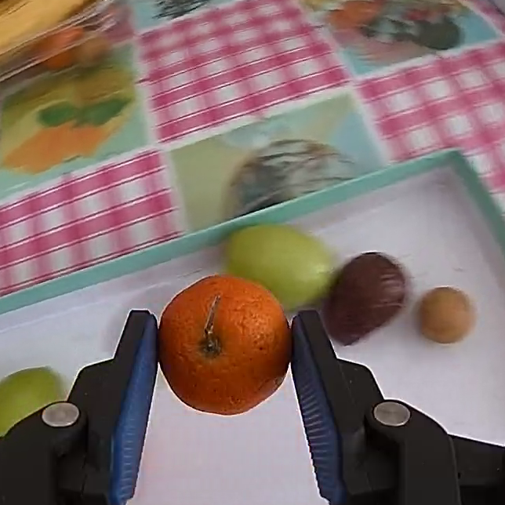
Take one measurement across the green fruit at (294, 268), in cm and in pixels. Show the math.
True size: about 4.8 cm
Edge pixels: (235, 232), (326, 289)
Size in pixels = sqrt((326 - 235)^2 + (289 - 232)^2) = 107 px
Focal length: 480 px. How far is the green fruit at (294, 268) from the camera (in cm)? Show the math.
Distance = focal length * true size / size in pixels = 480 * 4.8 / 107 = 21.5 cm
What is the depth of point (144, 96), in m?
0.31
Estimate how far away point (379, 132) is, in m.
0.26
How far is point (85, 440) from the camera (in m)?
0.07
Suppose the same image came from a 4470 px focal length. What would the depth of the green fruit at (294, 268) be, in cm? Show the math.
Distance = focal length * true size / size in pixels = 4470 * 4.8 / 107 = 200.5 cm
